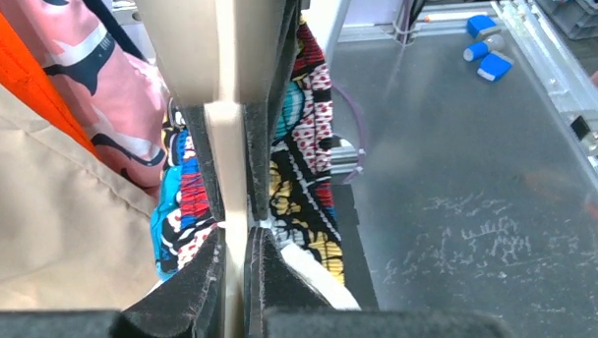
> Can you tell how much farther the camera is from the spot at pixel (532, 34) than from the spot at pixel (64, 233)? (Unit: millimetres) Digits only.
436
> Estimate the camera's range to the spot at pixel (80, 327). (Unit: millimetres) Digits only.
31
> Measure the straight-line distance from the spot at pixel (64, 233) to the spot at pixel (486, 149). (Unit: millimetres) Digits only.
606
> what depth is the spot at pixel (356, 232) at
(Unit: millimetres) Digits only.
590
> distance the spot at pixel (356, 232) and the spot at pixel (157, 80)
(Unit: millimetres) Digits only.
327
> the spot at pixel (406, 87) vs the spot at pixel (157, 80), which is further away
spot at pixel (406, 87)
